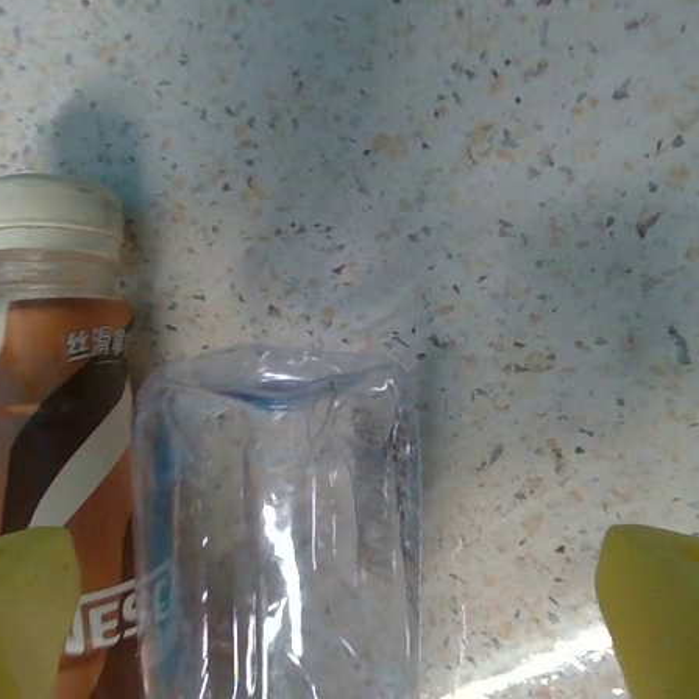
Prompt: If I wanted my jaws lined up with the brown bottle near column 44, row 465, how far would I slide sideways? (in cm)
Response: Left 6.1 centimetres

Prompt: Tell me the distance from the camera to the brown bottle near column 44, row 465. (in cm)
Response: 12.8 centimetres

